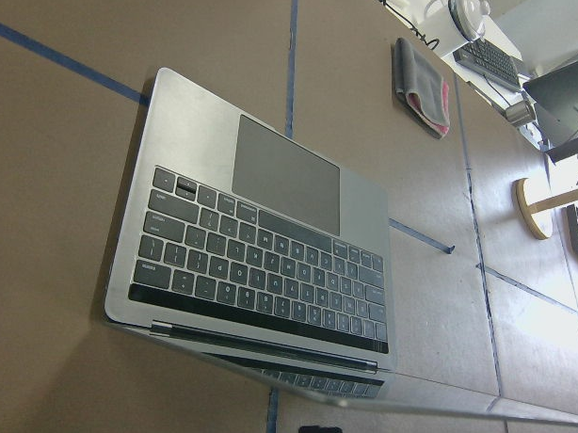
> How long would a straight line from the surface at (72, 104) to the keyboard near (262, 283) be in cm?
20.0
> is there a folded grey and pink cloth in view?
yes, there is.
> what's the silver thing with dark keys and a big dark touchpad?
it's an open laptop.
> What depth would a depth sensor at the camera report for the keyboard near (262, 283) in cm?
37.0
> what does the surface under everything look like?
it's a flat brownish surface marked with dark blue lines.
